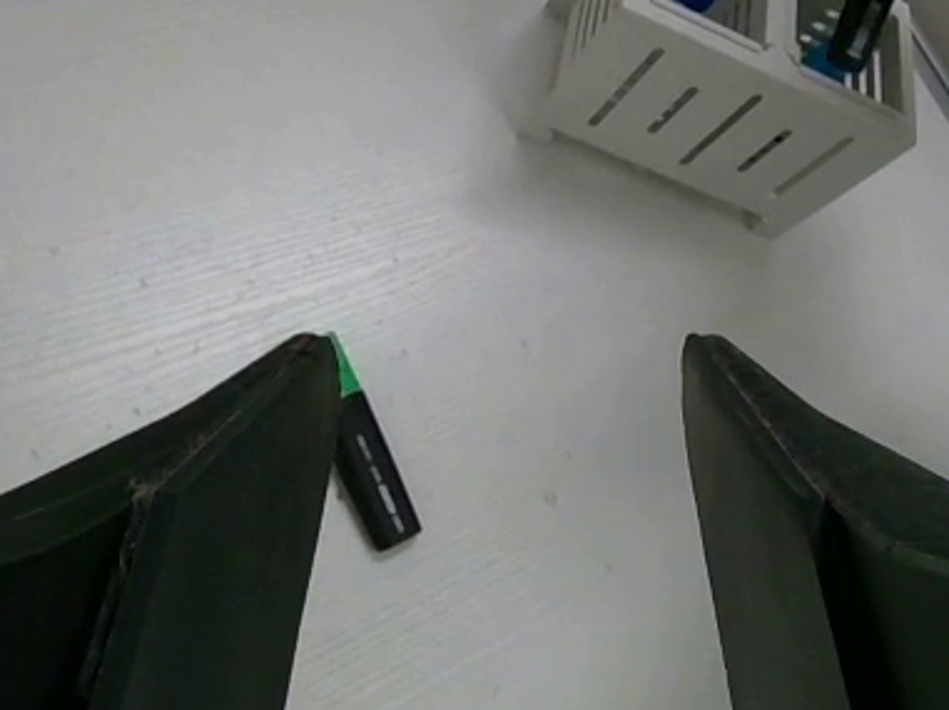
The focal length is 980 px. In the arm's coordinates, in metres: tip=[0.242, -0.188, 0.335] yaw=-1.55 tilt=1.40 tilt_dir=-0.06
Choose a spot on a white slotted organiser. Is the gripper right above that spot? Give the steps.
White slotted organiser: at (706, 100)
Going straight down, the gripper lands at: (213, 615)
Offset right in the picture ≈ 0.208 m
Offset up in the picture ≈ 0.264 m
Picture right, in the arm's axes = (cos(yaw), sin(yaw)) = (cos(-1.55), sin(-1.55)) = (0.021, -1.000)
Picture up, in the arm's axes = (-sin(yaw), cos(yaw)) = (1.000, 0.021)
Move = offset right × picture right + offset up × picture up = 0.208 × (0.021, -1.000) + 0.264 × (1.000, 0.021) = (0.268, -0.202) m
New position = tip + move = (0.242, -0.188) + (0.268, -0.202) = (0.510, -0.390) m
Length of the move = √(0.268² + (-0.202)²) = 0.336 m
Lined up (within 0.02 m)? 0.336 ≥ 0.02, so no
